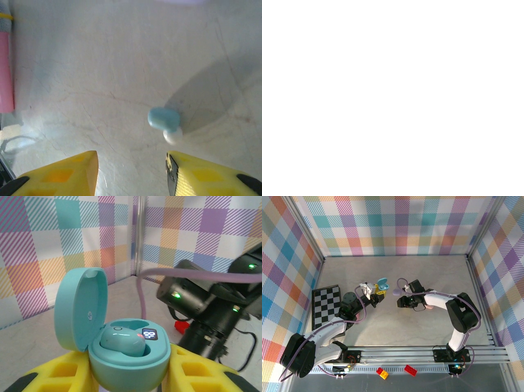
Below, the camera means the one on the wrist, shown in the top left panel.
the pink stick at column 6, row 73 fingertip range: 27.0 centimetres
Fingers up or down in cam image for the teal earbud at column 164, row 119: up
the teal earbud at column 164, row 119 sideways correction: 2.2 centimetres right
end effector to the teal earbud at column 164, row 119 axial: 2.3 centimetres
